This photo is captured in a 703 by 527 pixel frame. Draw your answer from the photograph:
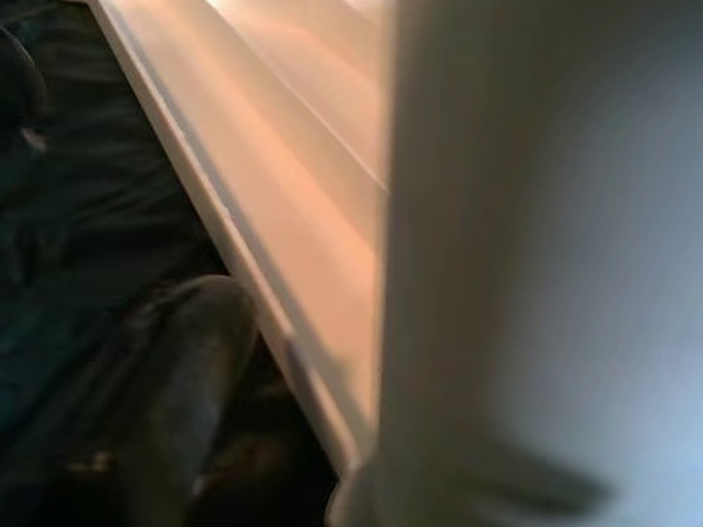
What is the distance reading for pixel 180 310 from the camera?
8.3cm

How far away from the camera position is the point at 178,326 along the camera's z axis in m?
0.079

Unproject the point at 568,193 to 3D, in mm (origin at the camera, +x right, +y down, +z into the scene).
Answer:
(16, -5, 39)

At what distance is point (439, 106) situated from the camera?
64 millimetres

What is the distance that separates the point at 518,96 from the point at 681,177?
0.075 ft

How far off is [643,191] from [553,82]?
2.0 centimetres

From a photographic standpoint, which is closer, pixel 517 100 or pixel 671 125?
pixel 671 125

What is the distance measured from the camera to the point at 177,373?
7.3 cm

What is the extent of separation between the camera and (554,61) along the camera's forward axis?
0.175 ft

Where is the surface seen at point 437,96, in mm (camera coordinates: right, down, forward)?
(10, -20, 65)

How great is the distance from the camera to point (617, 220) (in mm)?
39

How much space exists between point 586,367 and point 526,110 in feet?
0.085

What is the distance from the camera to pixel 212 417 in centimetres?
8.0

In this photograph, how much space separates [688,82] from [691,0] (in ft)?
0.060

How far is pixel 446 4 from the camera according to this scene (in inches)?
2.49

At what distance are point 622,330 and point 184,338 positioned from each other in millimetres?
56

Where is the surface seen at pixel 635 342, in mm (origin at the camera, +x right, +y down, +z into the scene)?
(24, 7, 47)

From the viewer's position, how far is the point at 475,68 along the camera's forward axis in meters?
0.060
